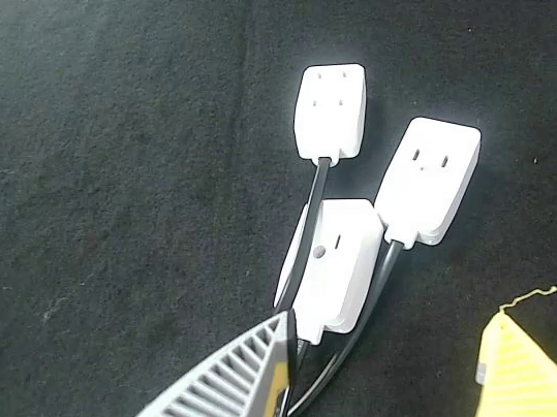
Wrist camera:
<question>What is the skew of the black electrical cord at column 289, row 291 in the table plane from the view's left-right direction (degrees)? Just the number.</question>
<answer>77</answer>
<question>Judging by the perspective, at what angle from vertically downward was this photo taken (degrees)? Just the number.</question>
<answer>34</answer>
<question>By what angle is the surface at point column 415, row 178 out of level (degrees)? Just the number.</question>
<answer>3</answer>
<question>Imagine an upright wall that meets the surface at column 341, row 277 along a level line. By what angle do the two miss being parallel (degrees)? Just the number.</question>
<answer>86</answer>
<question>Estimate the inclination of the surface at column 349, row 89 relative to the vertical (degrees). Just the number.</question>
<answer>84</answer>
